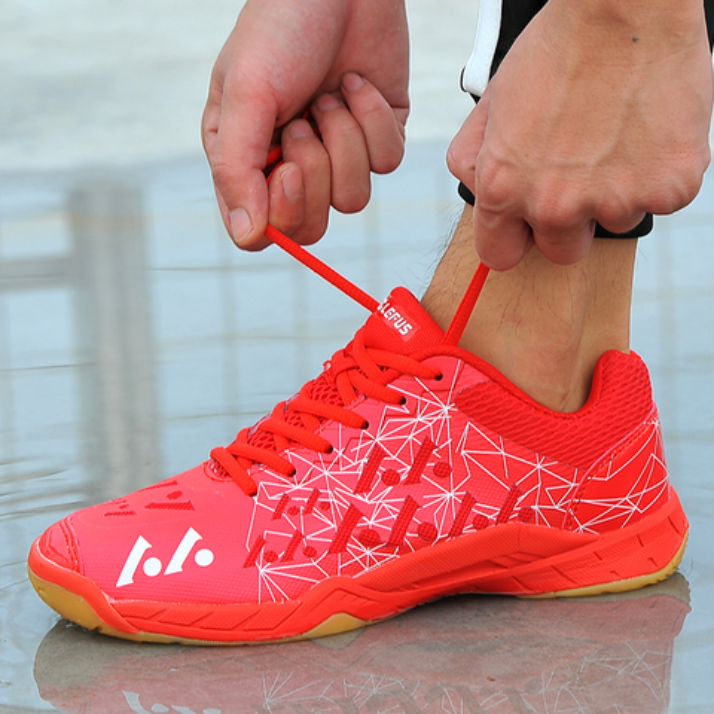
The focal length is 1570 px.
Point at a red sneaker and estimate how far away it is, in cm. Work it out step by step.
Pixel: (378, 499)
Endpoints: (30, 574), (659, 441)
Span in the image = √((659 - 30)² + (574 - 441)²) = 643 px
Real span ≈ 27.9 cm
Distance = focal length × real span / span in the image = 1570 × 27.9 / 643 = 68.1 cm
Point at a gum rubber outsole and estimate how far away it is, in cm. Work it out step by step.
Pixel: (390, 585)
Endpoints: (46, 603), (684, 545)
Span in the image = √((684 - 46)² + (603 - 545)²) = 641 px
Real span ≈ 27.6 cm
Distance = focal length × real span / span in the image = 1570 × 27.6 / 641 = 67.6 cm
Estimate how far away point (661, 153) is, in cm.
59.4
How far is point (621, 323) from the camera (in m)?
0.718
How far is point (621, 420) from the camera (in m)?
0.696
